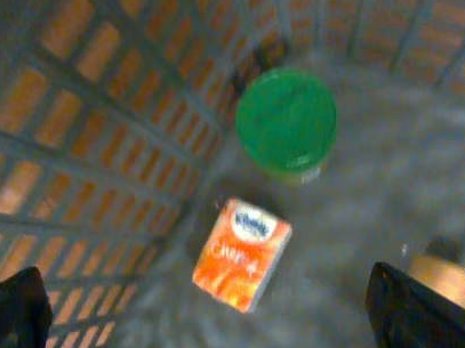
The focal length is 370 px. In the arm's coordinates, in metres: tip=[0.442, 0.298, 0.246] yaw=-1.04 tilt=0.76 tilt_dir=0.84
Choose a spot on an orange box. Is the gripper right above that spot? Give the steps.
Orange box: pixel (249, 234)
Spot straight below the gripper: (284, 264)
Offset right in the image ≈ -0.024 m
Offset up in the image ≈ 0.023 m
Image right, in the arm's axes = (cos(yaw), sin(yaw)) = (cos(-1.04), sin(-1.04)) = (0.506, -0.862)
Image up, in the arm's axes = (-sin(yaw), cos(yaw)) = (0.862, 0.506)
Move = offset right × image right + offset up × image up = -0.024 × (0.506, -0.862) + 0.023 × (0.862, 0.506) = (0.008, 0.032) m
Target = tip + move = (0.442, 0.298) + (0.008, 0.032) = (0.450, 0.330) m
Distance to move = √(0.008² + 0.032²) = 0.033 m
Lined up (within 0.02 m)? 0.033 ≥ 0.02, so no
